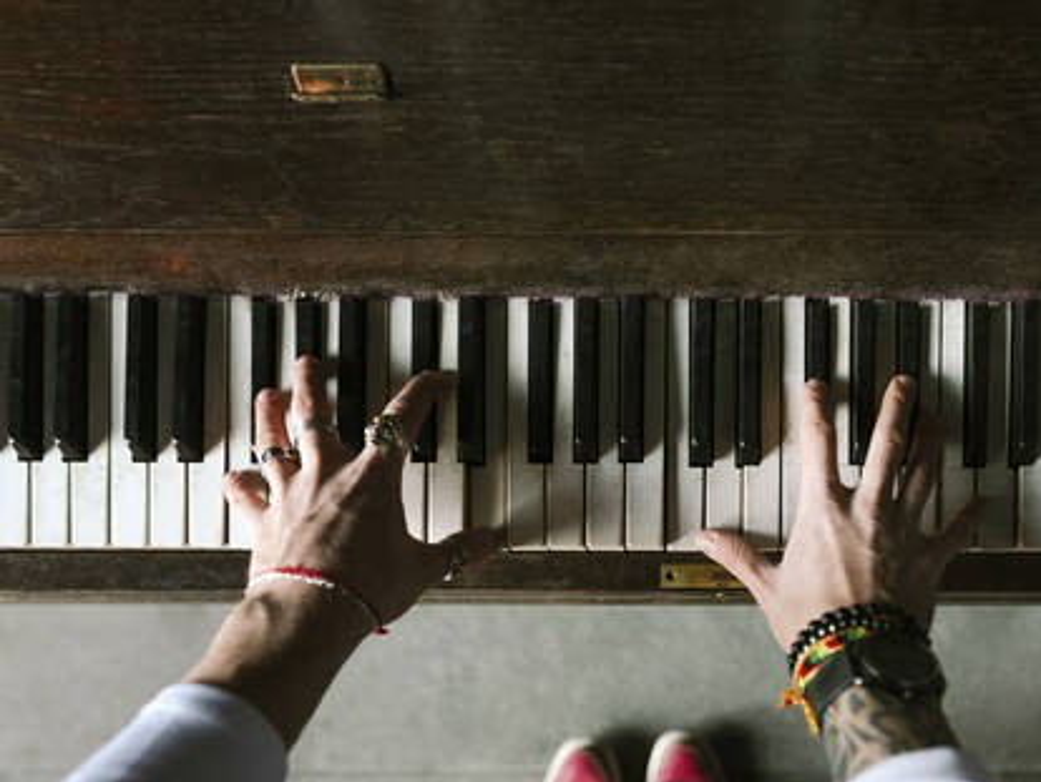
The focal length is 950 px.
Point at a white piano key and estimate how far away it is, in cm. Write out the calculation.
Location: (119, 456)
Opposite edges: (114, 295), (132, 546)
Size in the image = √((132 − 114)² + (546 − 295)²) = 252 px
True size ≈ 15.0 cm
Distance = focal length × true size / size in the image = 950 × 15.0 / 252 = 56.5 cm
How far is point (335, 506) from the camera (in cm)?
50.6
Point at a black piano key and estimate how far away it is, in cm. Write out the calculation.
Location: (700, 383)
Opposite edges: (700, 466), (702, 297)
Size in the image = √((702 − 700)² + (466 − 297)²) = 169 px
True size ≈ 9.8 cm
Distance = focal length × true size / size in the image = 950 × 9.8 / 169 = 55.1 cm
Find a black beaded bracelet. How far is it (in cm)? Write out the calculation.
Location: (856, 619)
Opposite edges: (795, 639), (914, 617)
Size in the image = √((914 − 795)² + (639 − 617)²) = 121 px
True size ≈ 6.3 cm
Distance = focal length × true size / size in the image = 950 × 6.3 / 121 = 49.5 cm
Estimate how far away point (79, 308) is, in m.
0.56
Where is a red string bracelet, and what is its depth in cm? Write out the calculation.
Location: (323, 584)
Opposite edges: (262, 572), (385, 629)
Size in the image = √((385 − 262)² + (629 − 572)²) = 136 px
True size ≈ 6.9 cm
Distance = focal length × true size / size in the image = 950 × 6.9 / 136 = 48.2 cm
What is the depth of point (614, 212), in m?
0.54
